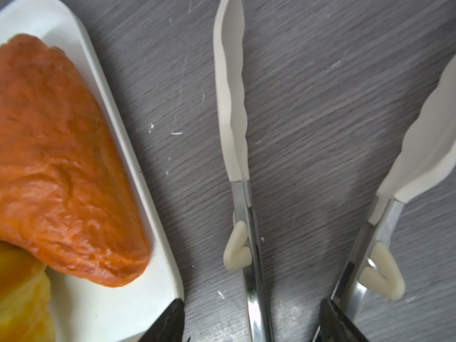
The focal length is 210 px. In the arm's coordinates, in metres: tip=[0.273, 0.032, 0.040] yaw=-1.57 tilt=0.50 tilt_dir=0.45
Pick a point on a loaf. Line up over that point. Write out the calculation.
Loaf: at (48, 162)
Going straight down, the gripper lands at: (256, 295)
Error right in the picture ≈ -0.092 m
Error up in the picture ≈ 0.063 m
Picture right, in the arm's axes = (cos(yaw), sin(yaw)) = (cos(-1.57), sin(-1.57)) = (0.001, -1.000)
Picture up, in the arm's axes = (-sin(yaw), cos(yaw)) = (1.000, 0.001)
Move = error right × picture right + error up × picture up = -0.092 × (0.001, -1.000) + 0.063 × (1.000, 0.001) = (0.063, 0.092) m
Goal = tip + move = (0.273, 0.032) + (0.063, 0.092) = (0.336, 0.124) m
Length of the move = √(0.063² + 0.092²) = 0.112 m
Lined up before moving (within 0.02 m)? 0.112 ≥ 0.02, so no
